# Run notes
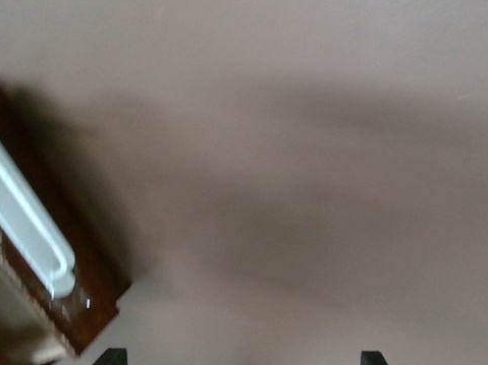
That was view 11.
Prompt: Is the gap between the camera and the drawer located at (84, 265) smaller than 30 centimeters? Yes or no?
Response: no

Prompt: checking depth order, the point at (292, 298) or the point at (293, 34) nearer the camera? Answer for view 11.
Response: the point at (293, 34)

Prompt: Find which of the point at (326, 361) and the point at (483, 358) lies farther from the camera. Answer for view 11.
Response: the point at (326, 361)

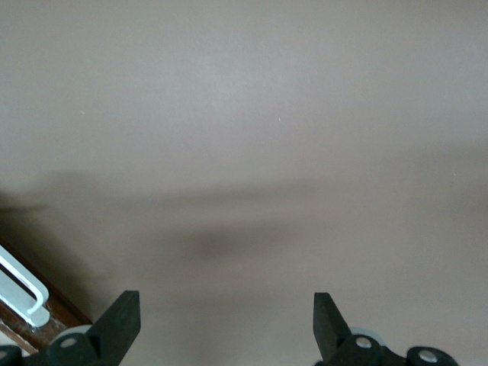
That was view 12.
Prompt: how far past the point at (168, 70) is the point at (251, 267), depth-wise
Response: 9.1 centimeters

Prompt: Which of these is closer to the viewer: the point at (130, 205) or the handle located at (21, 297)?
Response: the handle located at (21, 297)

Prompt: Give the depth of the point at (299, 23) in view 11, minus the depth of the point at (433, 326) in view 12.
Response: -23.3 centimeters

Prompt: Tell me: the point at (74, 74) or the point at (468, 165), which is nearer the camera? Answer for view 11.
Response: the point at (468, 165)

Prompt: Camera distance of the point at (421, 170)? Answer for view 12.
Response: 56.1 centimeters

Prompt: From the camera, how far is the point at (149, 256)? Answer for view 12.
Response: 56.4 centimeters

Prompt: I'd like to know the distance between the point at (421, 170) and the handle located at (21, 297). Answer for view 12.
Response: 67.6 centimeters

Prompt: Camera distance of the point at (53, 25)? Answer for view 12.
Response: 46.6 centimeters

